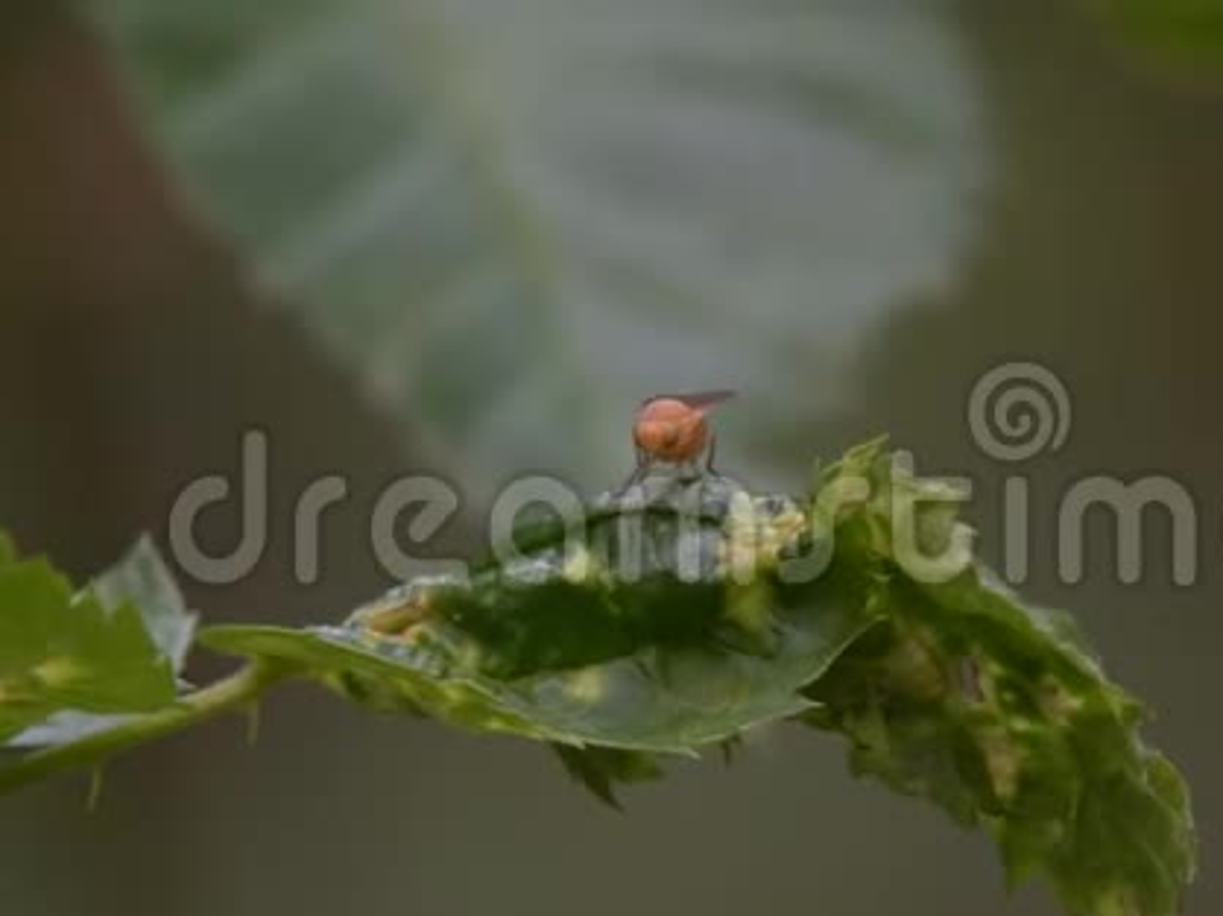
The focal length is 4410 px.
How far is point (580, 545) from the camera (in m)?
0.142
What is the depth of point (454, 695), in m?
0.136
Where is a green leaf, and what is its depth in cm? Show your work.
Pixel: (601, 627)
Edge pixels: (209, 645), (870, 598)
Size in pixels = √((870 − 209)² + (645 − 598)²) = 663 px
Real size ≈ 2.1 cm
Depth = focal length × real size ÷ size in pixels = 4410 × 2.1 ÷ 663 = 14.0 cm
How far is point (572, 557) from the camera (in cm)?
14.1
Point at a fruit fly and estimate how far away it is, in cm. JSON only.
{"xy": [674, 431], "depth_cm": 14.8}
